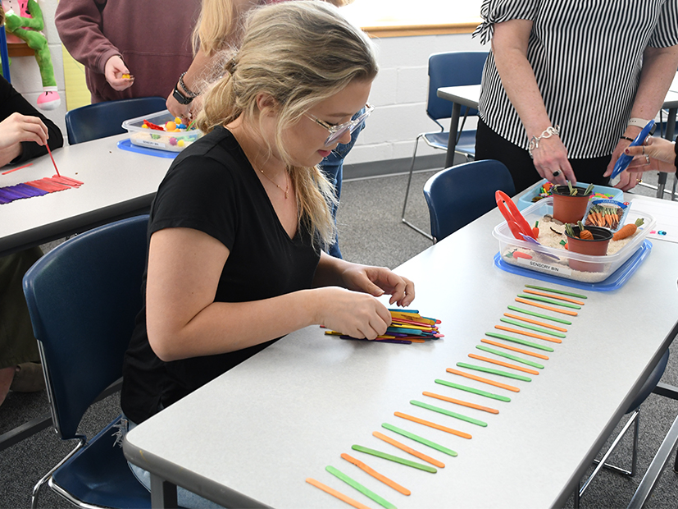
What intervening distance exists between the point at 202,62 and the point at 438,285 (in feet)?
3.70

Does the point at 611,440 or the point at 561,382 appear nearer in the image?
the point at 561,382

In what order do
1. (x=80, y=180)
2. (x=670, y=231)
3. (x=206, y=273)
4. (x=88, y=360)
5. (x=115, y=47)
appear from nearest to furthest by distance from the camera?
(x=206, y=273), (x=88, y=360), (x=670, y=231), (x=80, y=180), (x=115, y=47)

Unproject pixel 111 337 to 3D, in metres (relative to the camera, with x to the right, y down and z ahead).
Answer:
(-0.44, 0.16, 1.24)

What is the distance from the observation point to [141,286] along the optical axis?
4.03 feet

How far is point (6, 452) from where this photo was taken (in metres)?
1.84

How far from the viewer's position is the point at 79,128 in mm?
2368

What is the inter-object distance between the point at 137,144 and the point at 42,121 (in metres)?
0.30

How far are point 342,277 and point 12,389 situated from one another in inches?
55.3

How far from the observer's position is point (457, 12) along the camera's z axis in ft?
15.3

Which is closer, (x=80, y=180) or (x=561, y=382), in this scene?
(x=561, y=382)

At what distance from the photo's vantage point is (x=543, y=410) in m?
0.89

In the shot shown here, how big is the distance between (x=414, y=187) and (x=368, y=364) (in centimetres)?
341

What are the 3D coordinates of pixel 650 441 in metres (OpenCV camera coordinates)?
(0.93, 0.56, 1.92)

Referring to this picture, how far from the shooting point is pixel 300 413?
86 centimetres

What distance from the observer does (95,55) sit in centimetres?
233

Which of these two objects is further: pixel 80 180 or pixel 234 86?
pixel 80 180

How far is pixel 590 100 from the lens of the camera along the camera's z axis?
177cm

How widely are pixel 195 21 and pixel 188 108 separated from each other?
1.86ft

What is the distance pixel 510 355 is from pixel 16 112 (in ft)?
5.72

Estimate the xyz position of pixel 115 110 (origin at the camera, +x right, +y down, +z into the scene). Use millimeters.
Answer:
(-853, -548, 2449)

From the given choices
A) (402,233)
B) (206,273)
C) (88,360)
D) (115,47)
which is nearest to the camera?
(206,273)

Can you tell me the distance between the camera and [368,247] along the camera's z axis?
3274mm
